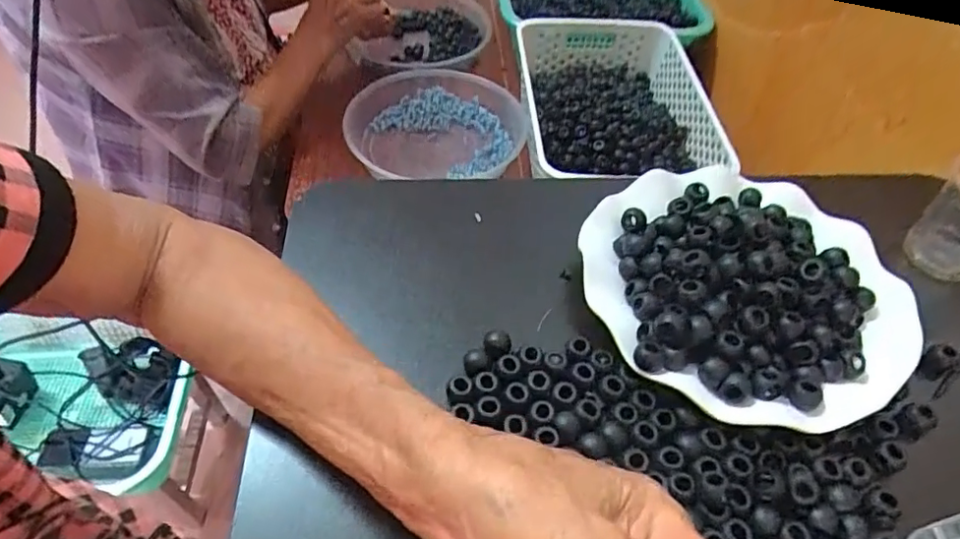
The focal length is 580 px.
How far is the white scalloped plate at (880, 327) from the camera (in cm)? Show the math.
Edges: (585, 299), (916, 299)
True span ≈ 18.7 cm
Span in pixels = 916 - 585 = 331 px
Distance from the camera = focal length × true span / span in pixels = 580 × 18.7 / 331 = 32.8 cm
